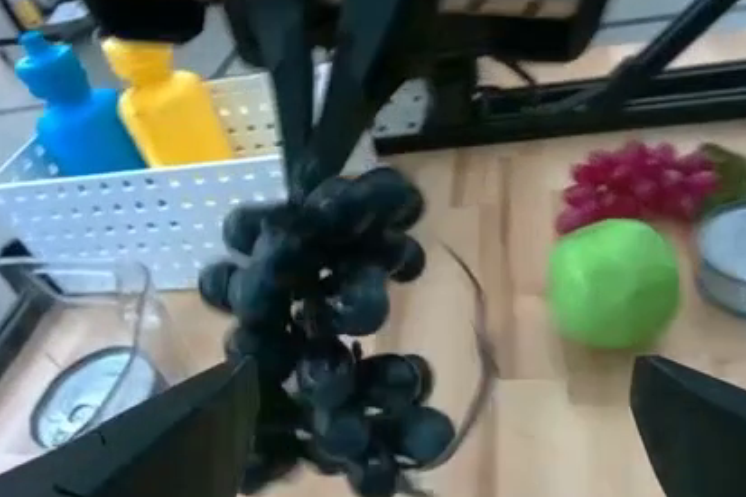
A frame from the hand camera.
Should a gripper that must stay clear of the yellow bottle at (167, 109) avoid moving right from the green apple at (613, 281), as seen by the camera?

no

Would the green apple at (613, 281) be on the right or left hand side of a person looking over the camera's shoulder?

right

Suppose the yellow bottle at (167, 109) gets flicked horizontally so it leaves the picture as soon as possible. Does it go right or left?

left

